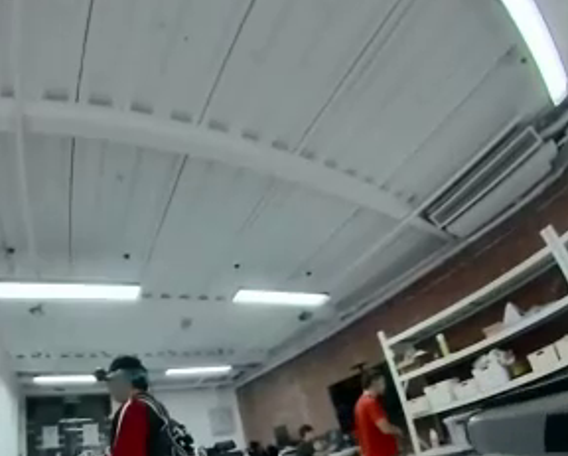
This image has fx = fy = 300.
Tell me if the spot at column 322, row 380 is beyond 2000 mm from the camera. yep
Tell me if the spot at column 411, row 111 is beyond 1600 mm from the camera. yep
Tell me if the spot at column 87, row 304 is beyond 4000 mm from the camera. nope
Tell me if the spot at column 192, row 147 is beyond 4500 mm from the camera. nope
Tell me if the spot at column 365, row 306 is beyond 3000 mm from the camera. yep
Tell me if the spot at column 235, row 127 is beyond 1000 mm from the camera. yep
